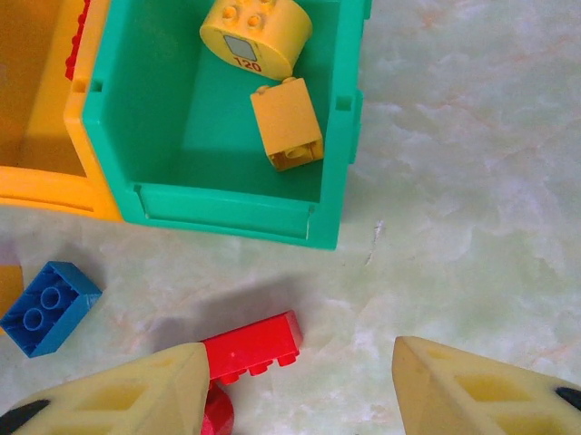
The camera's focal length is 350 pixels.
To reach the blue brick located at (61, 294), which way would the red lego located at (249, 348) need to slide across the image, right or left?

left

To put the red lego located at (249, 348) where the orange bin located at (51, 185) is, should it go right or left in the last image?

left

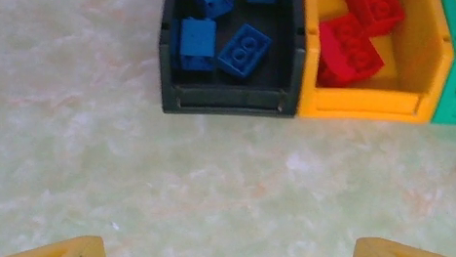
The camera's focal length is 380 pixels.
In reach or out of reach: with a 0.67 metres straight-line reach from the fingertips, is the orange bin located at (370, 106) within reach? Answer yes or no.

yes

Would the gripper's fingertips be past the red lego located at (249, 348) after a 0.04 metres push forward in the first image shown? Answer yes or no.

no

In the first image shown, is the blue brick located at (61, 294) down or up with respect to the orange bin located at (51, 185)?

down

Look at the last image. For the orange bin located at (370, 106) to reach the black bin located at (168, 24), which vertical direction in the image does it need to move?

up

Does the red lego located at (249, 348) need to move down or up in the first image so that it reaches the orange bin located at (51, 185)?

up

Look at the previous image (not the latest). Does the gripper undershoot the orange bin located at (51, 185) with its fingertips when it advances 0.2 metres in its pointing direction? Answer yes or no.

no

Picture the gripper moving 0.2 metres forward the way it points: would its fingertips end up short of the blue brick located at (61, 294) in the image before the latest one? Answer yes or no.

no

